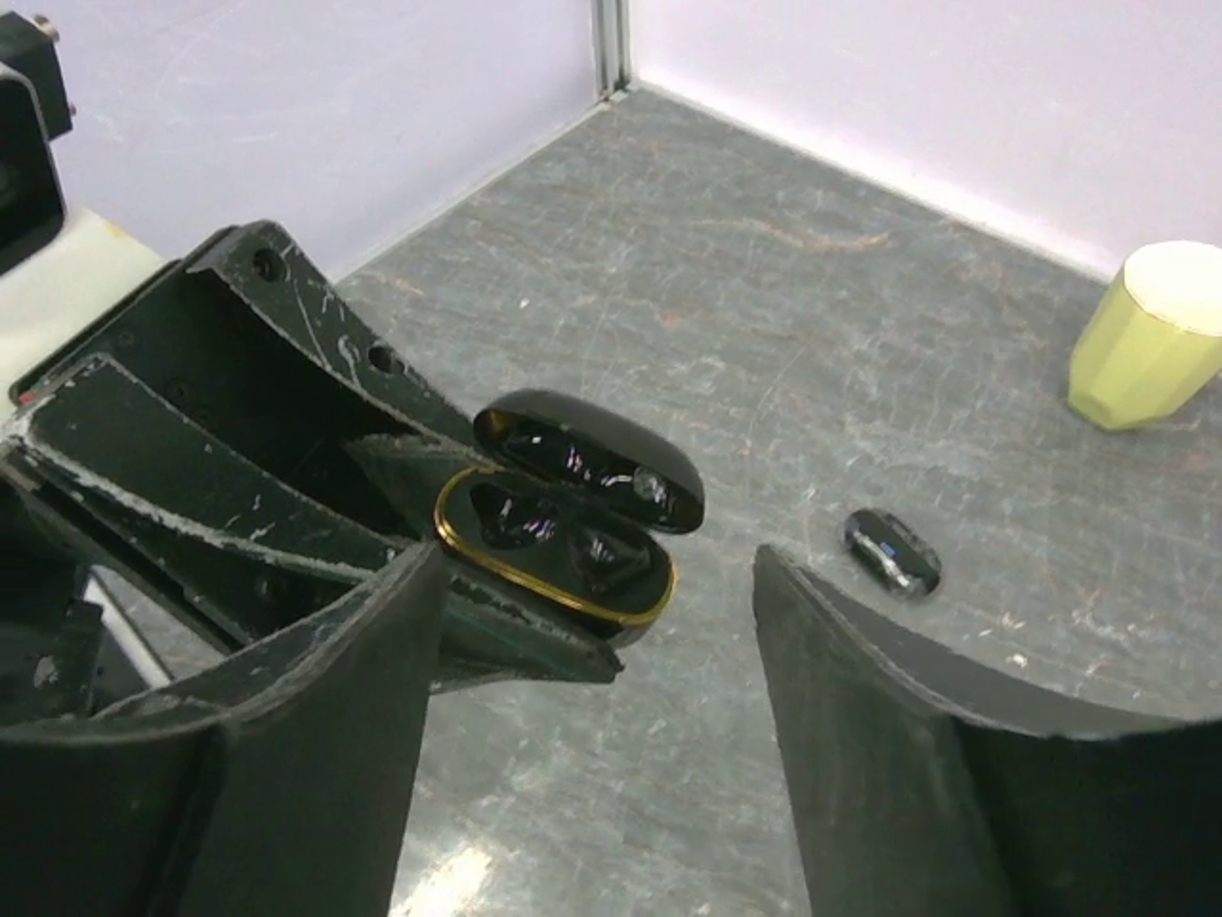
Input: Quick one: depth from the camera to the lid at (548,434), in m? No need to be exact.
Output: The camera is 0.16 m from the lid at (548,434).
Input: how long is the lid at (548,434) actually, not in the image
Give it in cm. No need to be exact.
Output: Around 5 cm long.
